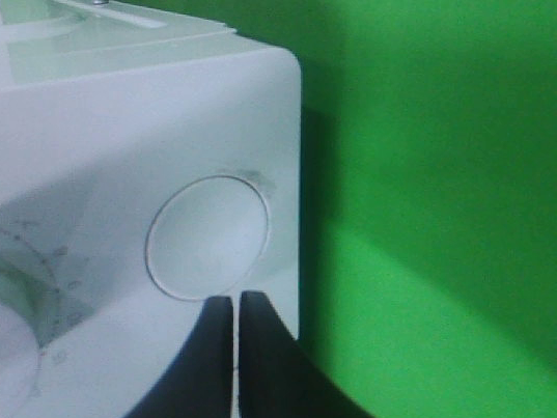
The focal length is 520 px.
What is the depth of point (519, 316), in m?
0.10
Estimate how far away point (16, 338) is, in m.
0.10
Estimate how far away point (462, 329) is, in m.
0.12
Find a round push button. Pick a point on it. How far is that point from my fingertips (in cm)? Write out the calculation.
Where the fingertips would meet: pixel (226, 331), depth ~ 12.0 cm
Round push button: pixel (209, 238), depth ~ 13.1 cm
Ahead = object depth - fingertip depth = 13.1 - 12.0 = 1.1 cm
Right of the fingertips ~ -0.4 cm
Down from the fingertips ~ -2.1 cm
Distance = sqrt(ahead**2 + right**2 + down**2) = sqrt(1.1**2 + (-0.4)**2 + (-2.1)**2) = 2.4 cm
